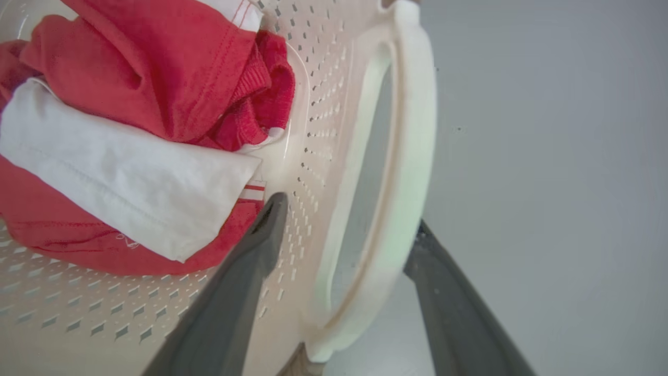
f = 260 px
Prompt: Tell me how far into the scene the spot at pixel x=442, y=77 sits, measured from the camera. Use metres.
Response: Roughly 0.258 m.

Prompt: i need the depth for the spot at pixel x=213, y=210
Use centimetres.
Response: Roughly 19.1 cm.

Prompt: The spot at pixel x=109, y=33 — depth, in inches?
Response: Roughly 6.4 in.

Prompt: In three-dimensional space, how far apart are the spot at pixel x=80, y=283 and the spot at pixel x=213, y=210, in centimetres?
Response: Roughly 10.1 cm.

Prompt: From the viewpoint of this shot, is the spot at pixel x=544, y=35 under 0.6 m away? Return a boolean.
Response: True

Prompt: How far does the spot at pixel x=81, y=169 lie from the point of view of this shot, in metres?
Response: Roughly 0.159 m.

